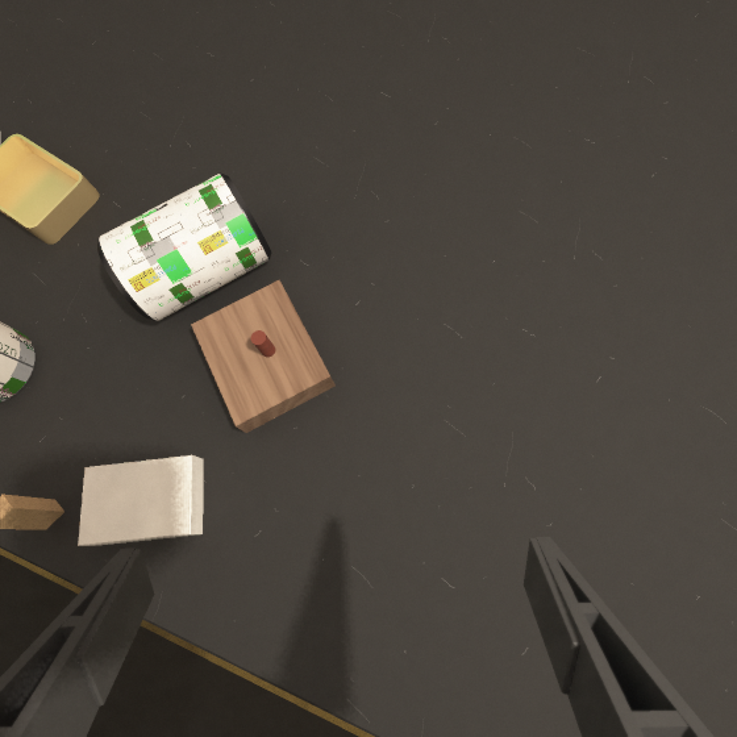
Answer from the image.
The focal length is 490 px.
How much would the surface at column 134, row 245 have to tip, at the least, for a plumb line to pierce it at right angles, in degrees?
9
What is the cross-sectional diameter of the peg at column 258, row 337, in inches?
0.4
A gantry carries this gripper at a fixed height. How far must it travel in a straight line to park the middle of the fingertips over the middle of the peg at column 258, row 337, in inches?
6.4
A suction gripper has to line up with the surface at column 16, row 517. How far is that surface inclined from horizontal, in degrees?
90
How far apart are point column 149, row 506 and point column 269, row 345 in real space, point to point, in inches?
5.5
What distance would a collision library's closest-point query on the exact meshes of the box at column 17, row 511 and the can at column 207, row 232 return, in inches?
5.9
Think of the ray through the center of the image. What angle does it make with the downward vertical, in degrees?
19
